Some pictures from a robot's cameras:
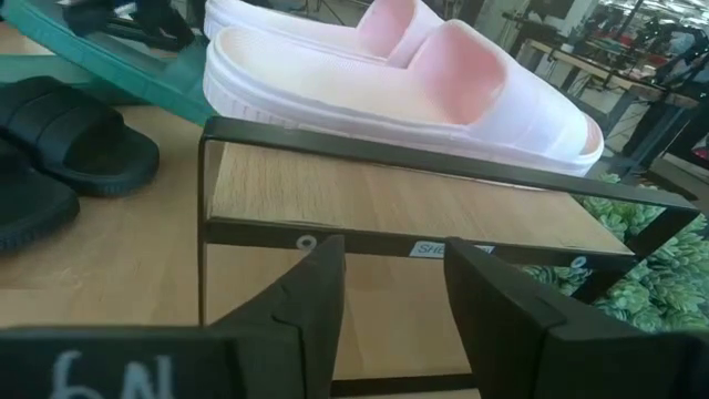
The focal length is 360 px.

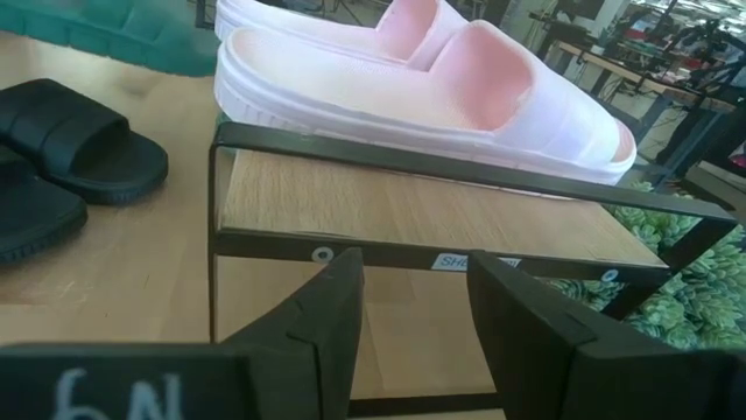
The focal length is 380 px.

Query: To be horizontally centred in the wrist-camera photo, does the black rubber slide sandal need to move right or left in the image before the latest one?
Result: right
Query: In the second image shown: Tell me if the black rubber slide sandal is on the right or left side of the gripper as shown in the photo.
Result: left
